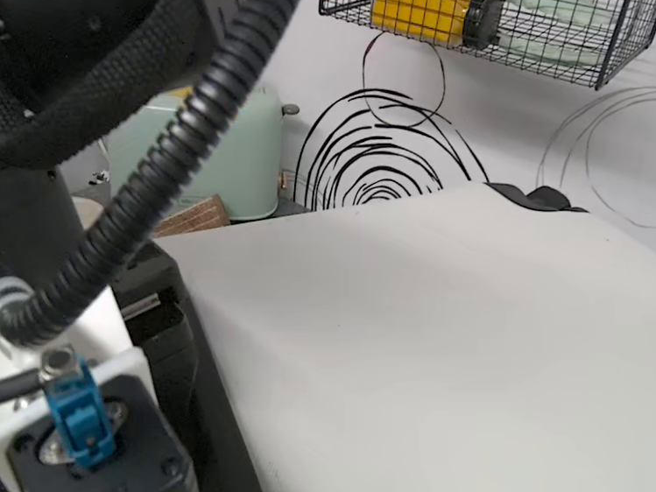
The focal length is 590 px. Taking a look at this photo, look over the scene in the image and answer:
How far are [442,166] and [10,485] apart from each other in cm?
67.8

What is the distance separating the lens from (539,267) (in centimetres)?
35.3

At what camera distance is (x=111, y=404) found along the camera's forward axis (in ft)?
0.441

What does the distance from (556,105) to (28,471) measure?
2.104 ft

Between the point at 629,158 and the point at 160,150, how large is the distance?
2.023 ft

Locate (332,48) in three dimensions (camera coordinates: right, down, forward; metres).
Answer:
(0.003, -0.249, 0.805)

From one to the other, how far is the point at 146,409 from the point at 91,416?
0.018m

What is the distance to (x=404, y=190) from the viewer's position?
2.615ft

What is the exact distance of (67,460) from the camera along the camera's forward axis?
0.124 meters

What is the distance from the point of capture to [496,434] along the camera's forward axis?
0.244 metres

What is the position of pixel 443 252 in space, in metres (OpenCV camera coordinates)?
(0.067, 0.004, 0.356)

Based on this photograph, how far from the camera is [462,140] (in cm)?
73.0

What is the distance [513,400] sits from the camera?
10.28 inches

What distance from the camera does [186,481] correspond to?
12.9 centimetres

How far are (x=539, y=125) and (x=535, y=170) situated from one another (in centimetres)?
4.7

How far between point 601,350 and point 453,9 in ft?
0.987

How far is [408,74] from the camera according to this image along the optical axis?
0.749 meters

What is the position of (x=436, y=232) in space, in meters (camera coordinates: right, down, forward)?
(0.067, -0.008, 0.376)
